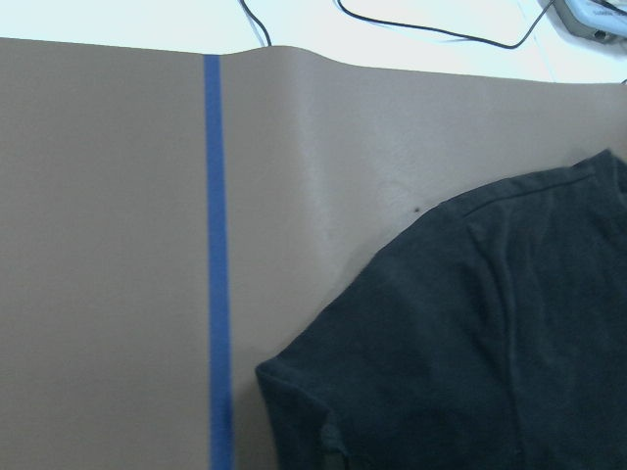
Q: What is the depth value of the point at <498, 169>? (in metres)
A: Approximately 0.310 m.
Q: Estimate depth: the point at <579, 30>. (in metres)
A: Approximately 0.583 m.
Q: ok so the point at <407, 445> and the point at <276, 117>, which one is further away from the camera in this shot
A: The point at <276, 117>.
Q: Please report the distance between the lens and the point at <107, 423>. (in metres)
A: Approximately 0.194 m.
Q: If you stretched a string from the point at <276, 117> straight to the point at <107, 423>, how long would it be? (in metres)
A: Approximately 0.192 m.
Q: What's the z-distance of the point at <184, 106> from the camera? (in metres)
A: Approximately 0.276 m.
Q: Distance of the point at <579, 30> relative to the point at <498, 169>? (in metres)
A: Approximately 0.412 m.
